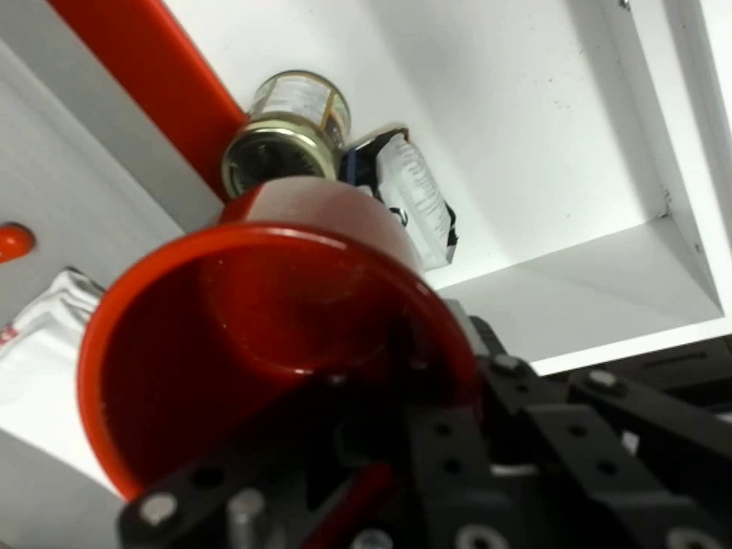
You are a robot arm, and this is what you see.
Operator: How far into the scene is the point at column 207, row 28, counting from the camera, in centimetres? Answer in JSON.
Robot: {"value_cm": 37.5}
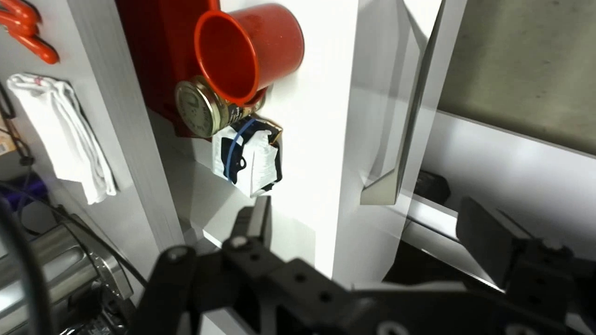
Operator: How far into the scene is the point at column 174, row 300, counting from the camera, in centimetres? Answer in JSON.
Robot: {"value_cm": 9.0}
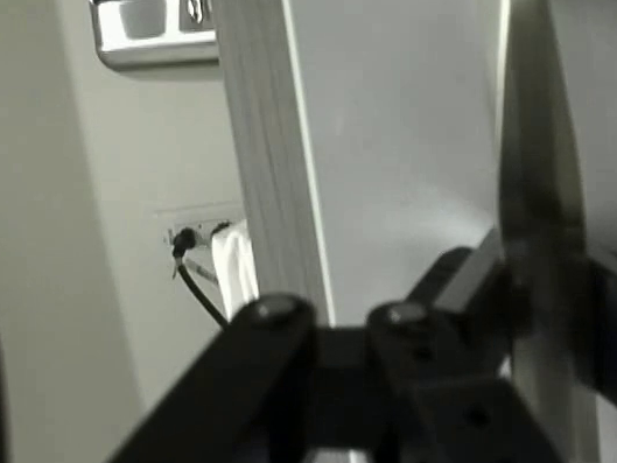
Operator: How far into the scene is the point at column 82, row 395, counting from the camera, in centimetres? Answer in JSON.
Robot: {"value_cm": 107.8}
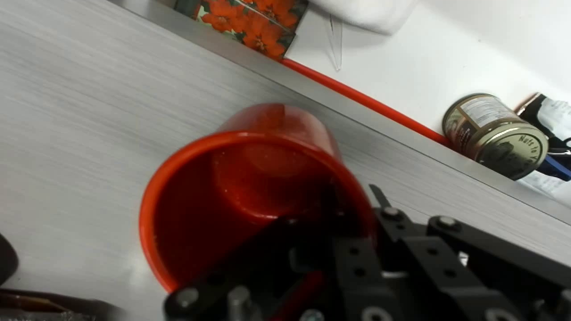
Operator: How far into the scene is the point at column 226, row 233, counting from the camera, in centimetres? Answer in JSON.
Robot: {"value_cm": 20.5}
